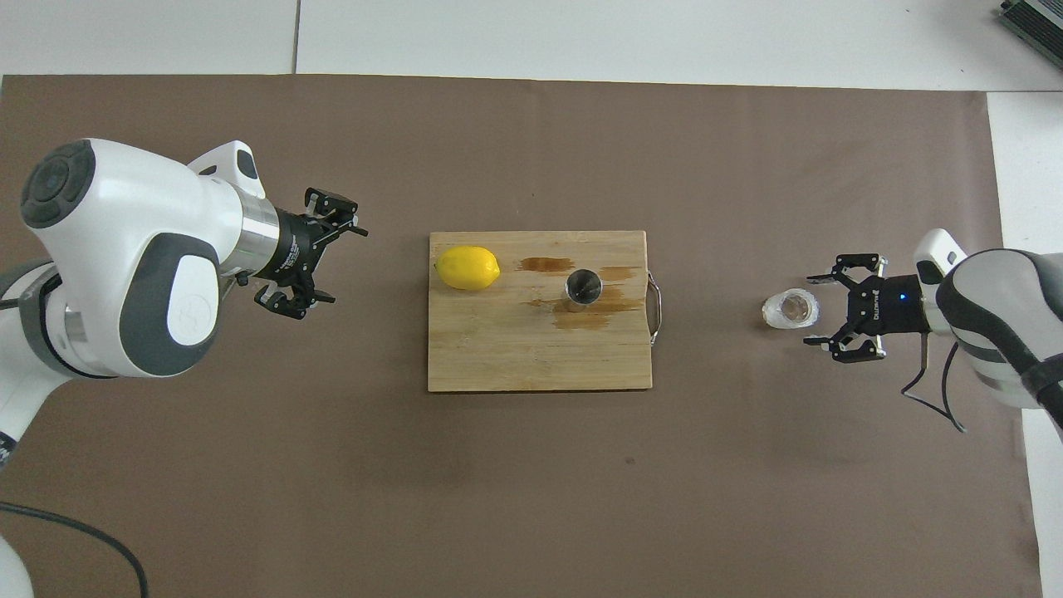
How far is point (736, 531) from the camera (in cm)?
84.2
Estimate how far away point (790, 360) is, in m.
0.87
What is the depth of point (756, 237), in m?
0.90
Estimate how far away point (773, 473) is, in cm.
84.9
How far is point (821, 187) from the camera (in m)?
0.91
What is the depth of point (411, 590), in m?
0.82
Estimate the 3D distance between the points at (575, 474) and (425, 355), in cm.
28.7
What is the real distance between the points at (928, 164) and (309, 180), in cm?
99.4
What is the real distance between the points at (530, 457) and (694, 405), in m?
0.26
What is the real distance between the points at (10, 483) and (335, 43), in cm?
82.0
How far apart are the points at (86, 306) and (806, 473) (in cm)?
89.1
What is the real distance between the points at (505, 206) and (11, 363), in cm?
61.6
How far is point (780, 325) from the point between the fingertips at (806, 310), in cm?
4.4
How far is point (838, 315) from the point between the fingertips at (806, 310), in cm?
7.5
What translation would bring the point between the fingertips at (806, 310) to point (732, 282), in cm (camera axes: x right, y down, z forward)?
-9.8, -4.2, 3.8
